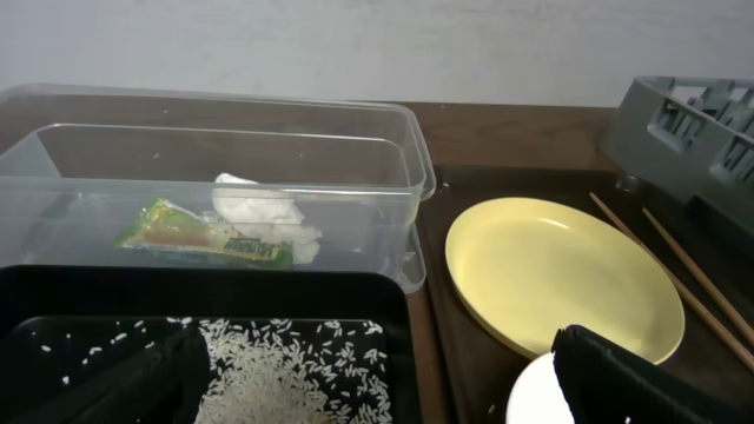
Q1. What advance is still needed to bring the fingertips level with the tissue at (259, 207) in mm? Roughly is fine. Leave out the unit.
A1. 146

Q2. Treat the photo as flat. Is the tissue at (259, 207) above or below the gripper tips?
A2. above

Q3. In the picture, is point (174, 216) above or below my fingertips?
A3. above

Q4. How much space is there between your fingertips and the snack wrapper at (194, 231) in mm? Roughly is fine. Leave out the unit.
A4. 198

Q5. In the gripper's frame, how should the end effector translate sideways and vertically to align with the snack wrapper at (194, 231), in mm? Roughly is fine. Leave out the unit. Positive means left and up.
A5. [121, -49]

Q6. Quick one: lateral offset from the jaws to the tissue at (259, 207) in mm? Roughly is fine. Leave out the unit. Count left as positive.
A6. 75

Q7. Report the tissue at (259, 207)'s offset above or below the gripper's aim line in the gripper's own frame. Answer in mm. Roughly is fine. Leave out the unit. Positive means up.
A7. -31

